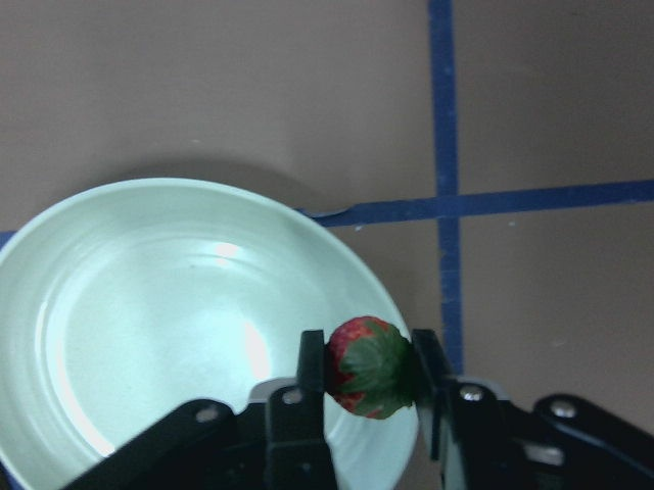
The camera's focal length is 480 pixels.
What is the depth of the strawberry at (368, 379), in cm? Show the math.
Real size ≈ 3.2 cm
Endpoints: (367, 315), (370, 417)
Size in the image = √((370 - 367)² + (417 - 315)²) = 102 px
Depth = focal length × real size / size in the image = 480 × 3.2 / 102 = 15.1 cm
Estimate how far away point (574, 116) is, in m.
0.199
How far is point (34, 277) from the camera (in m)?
0.204
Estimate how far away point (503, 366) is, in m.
0.234
